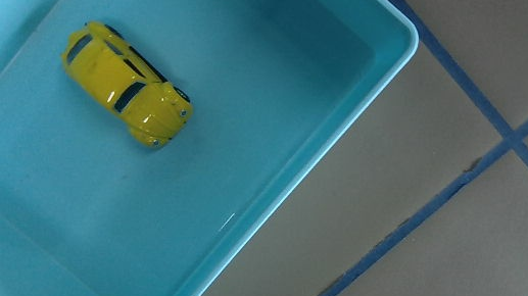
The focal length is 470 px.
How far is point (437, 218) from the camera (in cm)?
38.9
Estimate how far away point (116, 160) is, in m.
0.380
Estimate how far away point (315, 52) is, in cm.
36.9
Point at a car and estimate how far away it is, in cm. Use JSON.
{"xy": [98, 58], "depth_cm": 33.2}
